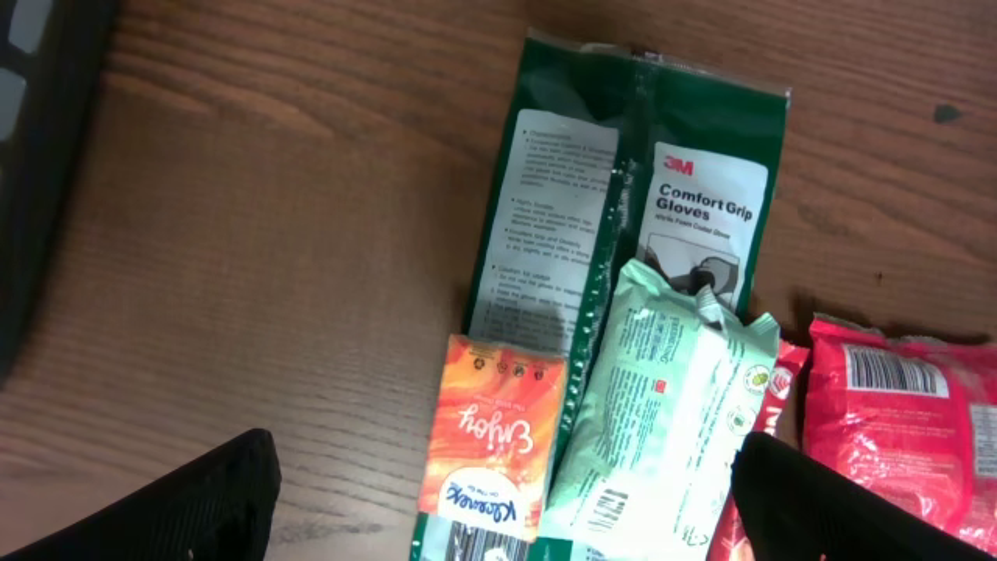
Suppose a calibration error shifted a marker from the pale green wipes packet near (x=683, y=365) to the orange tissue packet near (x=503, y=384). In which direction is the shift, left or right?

left

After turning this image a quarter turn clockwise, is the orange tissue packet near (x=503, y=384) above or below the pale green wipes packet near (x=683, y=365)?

above

